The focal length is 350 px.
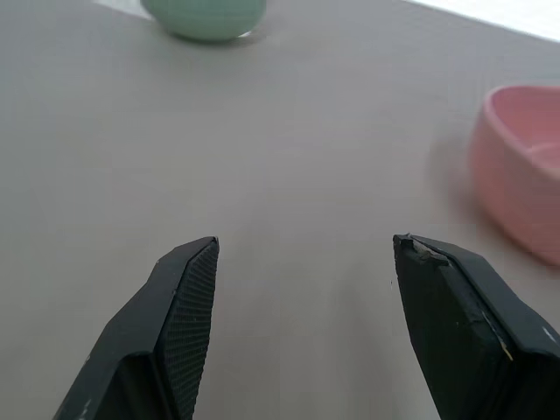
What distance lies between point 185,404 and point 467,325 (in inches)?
2.24

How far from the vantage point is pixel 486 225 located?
0.643ft

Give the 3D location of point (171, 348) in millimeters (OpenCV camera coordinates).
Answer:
(-19, 26, 63)

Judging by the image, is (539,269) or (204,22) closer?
(539,269)

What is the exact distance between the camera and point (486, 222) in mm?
198

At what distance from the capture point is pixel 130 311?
6.5 centimetres

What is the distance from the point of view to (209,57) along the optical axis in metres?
0.306

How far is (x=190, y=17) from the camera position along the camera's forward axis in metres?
0.280

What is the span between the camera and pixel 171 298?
66 millimetres

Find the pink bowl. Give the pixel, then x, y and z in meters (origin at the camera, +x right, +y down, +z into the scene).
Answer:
(523, 166), at (0.119, -0.020, 0.160)

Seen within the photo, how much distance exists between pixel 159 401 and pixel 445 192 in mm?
204

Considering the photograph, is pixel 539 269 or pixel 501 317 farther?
pixel 539 269

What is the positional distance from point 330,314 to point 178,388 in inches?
2.32

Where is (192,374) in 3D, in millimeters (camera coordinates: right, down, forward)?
(-17, 36, 74)

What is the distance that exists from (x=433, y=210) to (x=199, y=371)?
16.8 centimetres

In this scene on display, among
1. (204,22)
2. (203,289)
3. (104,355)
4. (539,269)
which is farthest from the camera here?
(204,22)

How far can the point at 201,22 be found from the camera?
284 millimetres

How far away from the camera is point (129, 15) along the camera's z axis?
34.9 cm
